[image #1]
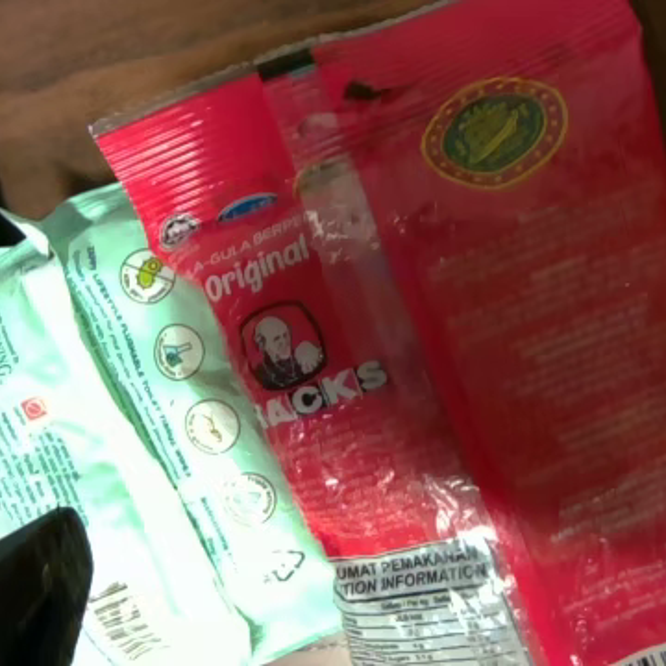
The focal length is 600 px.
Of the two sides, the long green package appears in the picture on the left.
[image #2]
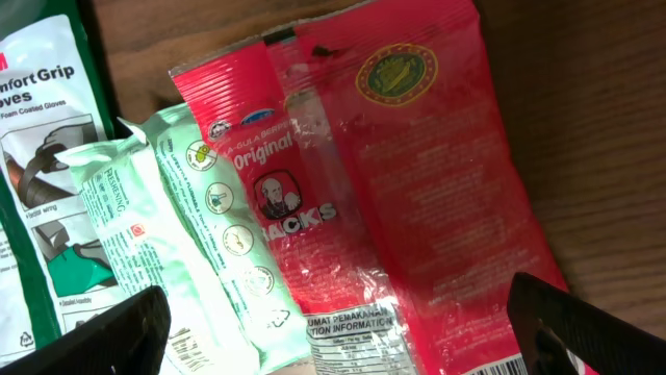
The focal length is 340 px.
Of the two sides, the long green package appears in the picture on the left.
